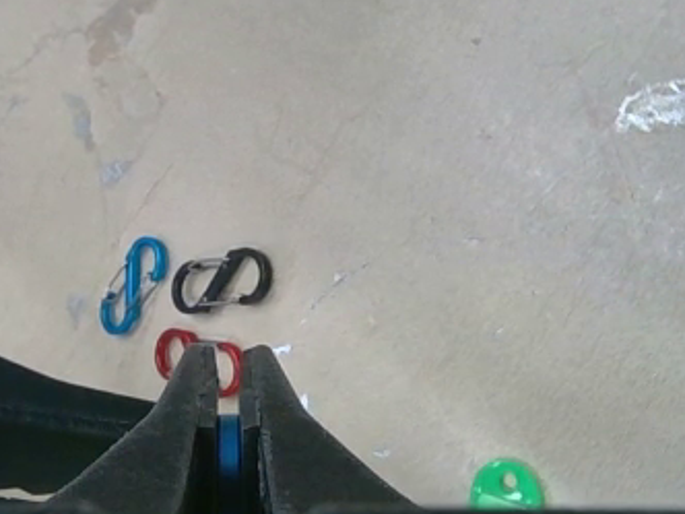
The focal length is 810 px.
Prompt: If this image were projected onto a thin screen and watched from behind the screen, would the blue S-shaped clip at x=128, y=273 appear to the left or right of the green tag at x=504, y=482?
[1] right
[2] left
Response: 1

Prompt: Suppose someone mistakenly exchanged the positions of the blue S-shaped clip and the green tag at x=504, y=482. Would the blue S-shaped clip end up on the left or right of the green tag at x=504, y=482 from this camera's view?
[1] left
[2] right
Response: 2

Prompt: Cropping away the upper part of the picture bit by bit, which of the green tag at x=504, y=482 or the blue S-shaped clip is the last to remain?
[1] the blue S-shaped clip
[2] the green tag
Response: 2

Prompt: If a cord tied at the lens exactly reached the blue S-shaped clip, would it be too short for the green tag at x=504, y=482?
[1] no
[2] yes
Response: 1

